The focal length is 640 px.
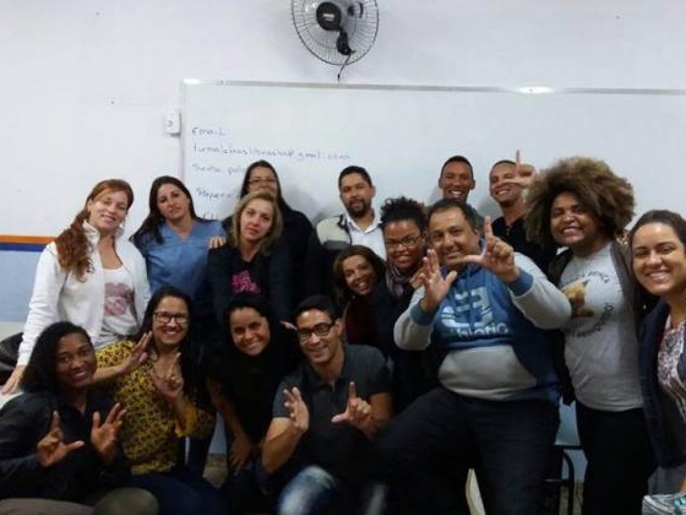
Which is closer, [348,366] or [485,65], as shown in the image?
[348,366]

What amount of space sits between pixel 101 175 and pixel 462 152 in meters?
2.03

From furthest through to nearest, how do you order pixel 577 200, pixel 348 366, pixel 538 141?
pixel 538 141, pixel 348 366, pixel 577 200

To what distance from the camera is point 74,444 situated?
211 centimetres

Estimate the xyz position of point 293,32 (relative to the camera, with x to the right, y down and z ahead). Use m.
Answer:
(-0.26, -1.21, 3.49)

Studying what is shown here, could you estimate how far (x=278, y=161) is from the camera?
3.53 m

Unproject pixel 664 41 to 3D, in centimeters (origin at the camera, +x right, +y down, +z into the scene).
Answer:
(165, -111, 322)

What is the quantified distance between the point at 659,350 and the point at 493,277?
0.52 meters

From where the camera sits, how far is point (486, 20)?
3.35m

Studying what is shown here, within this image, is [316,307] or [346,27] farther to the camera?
[346,27]

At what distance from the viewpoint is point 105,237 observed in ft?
9.03

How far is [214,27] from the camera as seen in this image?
11.6 ft

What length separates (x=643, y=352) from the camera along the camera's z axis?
1.70 metres

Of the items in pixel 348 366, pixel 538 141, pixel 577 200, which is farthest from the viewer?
pixel 538 141

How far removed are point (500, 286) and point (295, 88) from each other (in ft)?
6.49

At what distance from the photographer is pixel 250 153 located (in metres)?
3.55

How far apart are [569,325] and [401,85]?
6.30 feet

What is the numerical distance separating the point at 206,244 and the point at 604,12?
2.34 meters

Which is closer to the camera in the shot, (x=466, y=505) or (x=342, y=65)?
(x=466, y=505)

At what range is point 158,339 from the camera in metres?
2.45

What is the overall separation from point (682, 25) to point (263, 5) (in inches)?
86.3

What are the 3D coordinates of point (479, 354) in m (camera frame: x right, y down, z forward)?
(0.41, 0.30, 1.93)

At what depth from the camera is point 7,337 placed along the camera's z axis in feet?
9.78
